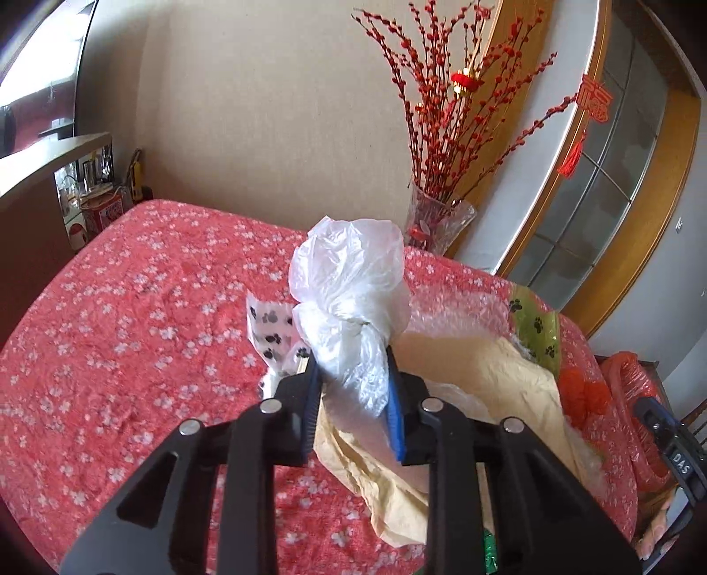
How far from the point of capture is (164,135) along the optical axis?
2.048 ft

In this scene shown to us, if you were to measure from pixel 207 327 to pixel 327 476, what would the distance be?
0.430ft

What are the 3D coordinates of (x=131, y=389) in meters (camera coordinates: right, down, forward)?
(-0.141, 0.064, 0.122)

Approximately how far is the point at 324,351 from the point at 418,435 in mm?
53

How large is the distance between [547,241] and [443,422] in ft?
4.997

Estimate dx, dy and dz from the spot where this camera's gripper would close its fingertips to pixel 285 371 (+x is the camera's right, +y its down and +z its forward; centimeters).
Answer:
(-3.8, 1.2, 1.7)

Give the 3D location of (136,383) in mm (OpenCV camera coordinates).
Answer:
(-139, 61, 127)

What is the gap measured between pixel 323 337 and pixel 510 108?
2.679ft

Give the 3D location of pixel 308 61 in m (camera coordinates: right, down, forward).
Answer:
(-0.114, -0.595, 0.518)

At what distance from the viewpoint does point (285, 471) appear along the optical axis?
4.83 inches

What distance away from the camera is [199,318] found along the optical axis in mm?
181

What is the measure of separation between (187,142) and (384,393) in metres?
0.919

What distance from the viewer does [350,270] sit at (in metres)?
0.122

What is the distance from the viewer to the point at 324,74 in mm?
544

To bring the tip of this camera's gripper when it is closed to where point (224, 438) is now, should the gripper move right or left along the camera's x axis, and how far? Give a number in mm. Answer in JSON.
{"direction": "left", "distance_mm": 37}

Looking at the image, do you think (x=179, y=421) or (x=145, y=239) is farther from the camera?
(x=145, y=239)

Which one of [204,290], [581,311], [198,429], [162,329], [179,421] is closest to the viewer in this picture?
[198,429]

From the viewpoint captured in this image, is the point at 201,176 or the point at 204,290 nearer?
the point at 204,290

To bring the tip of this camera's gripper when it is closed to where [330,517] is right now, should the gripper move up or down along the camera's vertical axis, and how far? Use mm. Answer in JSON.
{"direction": "down", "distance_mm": 88}

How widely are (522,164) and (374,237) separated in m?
0.830

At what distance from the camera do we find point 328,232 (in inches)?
5.21

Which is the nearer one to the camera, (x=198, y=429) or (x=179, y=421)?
(x=198, y=429)

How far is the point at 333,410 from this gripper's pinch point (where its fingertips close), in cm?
3.0

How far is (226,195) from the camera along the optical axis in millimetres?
780

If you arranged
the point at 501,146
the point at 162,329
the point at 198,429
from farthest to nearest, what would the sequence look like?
the point at 501,146, the point at 162,329, the point at 198,429

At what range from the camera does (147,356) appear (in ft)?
0.471

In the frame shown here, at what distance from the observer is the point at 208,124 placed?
621 mm
